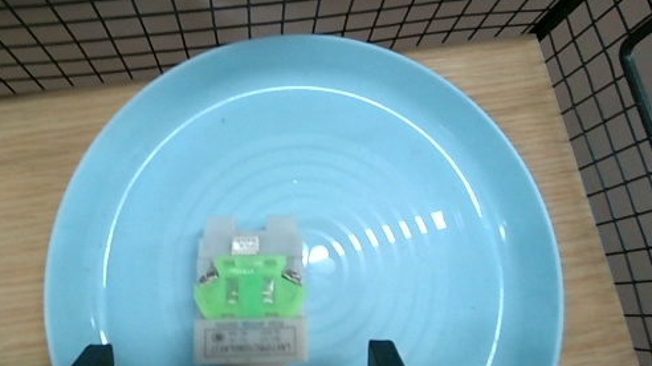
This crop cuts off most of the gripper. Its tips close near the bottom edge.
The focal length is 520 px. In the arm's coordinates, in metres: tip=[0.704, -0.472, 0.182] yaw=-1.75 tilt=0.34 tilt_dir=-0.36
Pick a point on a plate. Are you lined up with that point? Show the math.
Plate: pixel (416, 203)
Going straight down, the gripper lands at: (242, 360)
Offset right in the image ≈ 0.071 m
Offset up in the image ≈ 0.056 m
Image right, in the arm's axes = (cos(yaw), sin(yaw)) = (cos(-1.75), sin(-1.75)) = (-0.178, -0.984)
Image up, in the arm's axes = (-sin(yaw), cos(yaw)) = (0.984, -0.178)
Move = offset right · image right + offset up · image up = 0.071 · (-0.178, -0.984) + 0.056 · (0.984, -0.178) = (0.042, -0.080) m
New position = tip + move = (0.704, -0.472) + (0.042, -0.080) = (0.746, -0.552) m
Length of the move = √(0.042² + (-0.080)²) = 0.090 m
Lined up (within 0.02 m)? 0.090 ≥ 0.02, so no
